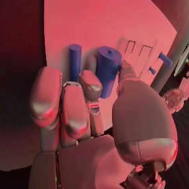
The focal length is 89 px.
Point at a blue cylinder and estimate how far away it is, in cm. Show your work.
Pixel: (106, 69)
Edges: (96, 72), (116, 73)
Size in the image = sqrt((116 - 96)^2 + (73 - 72)^2) = 20 px
Real size: about 2.7 cm
Distance = focal length * real size / size in the image = 89 * 2.7 / 20 = 12.0 cm
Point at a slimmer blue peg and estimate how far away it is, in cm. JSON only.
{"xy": [74, 61], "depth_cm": 9.4}
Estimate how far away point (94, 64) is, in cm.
11.8
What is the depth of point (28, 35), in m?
0.065
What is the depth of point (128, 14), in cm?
11.4
